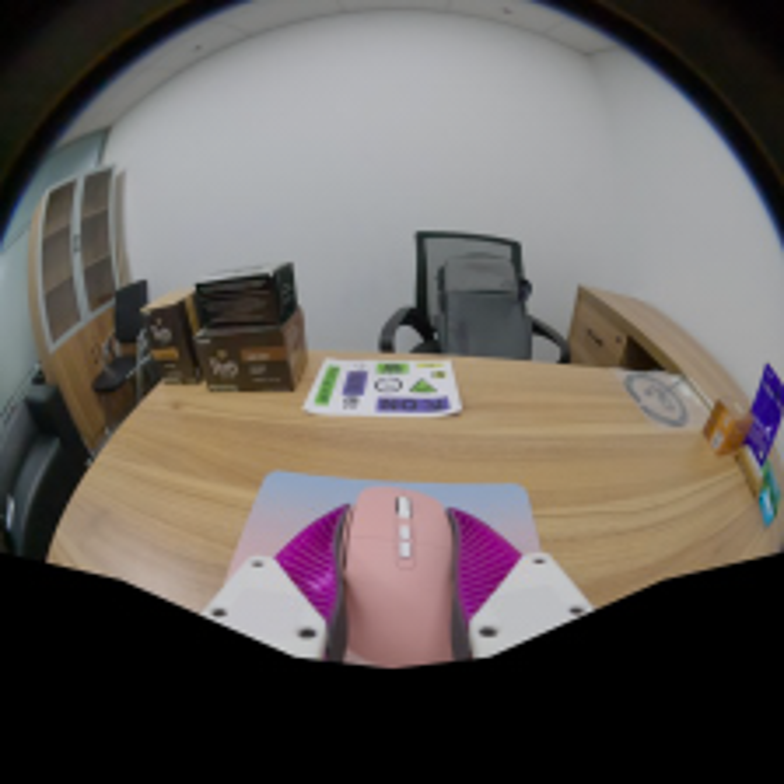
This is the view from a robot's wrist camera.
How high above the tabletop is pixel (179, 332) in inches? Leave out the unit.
3.9
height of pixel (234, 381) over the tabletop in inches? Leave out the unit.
0.8
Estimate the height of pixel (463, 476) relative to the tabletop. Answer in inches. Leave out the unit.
0.0
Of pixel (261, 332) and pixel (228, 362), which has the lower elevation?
pixel (228, 362)
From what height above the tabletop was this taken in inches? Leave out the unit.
9.5
